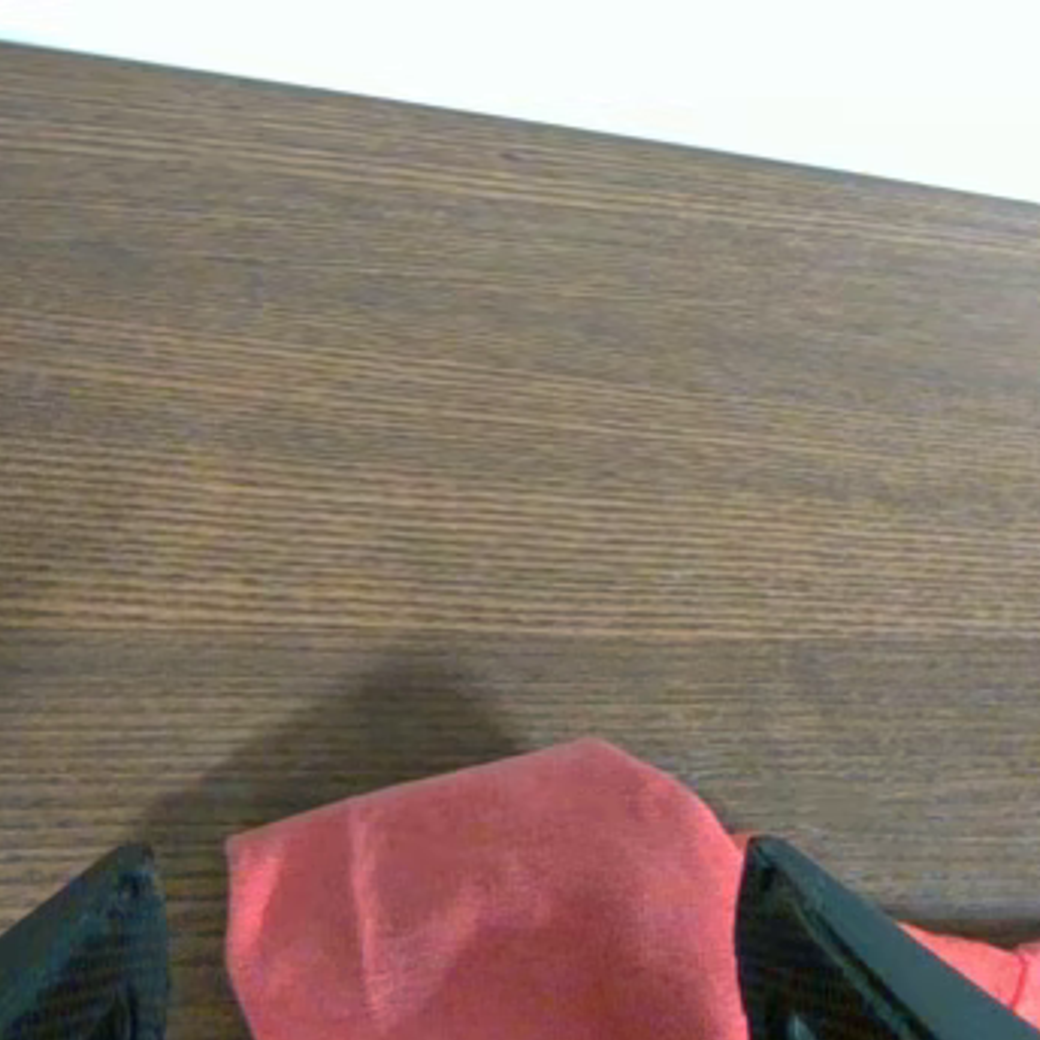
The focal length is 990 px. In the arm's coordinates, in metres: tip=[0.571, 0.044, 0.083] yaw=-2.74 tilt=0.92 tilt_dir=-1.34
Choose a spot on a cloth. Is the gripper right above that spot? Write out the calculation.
Cloth: pixel (479, 917)
Spot straight below the gripper: (357, 935)
Offset right in the image ≈ 0.019 m
Offset up in the image ≈ 0.003 m
Image right, in the arm's axes = (cos(yaw), sin(yaw)) = (cos(-2.74), sin(-2.74)) = (-0.920, -0.391)
Image up, in the arm's axes = (-sin(yaw), cos(yaw)) = (0.391, -0.920)
Move = offset right * image right + offset up * image up = 0.019 * (-0.920, -0.391) + 0.003 * (0.391, -0.920) = (-0.016, -0.010) m
Target = tip + move = (0.571, 0.044) + (-0.016, -0.010) = (0.555, 0.034) m
Distance to move = sqrt((-0.016)^2 + (-0.010)^2) = 0.019 m
Lined up (within 0.02 m)? 0.019 < 0.02, so yes
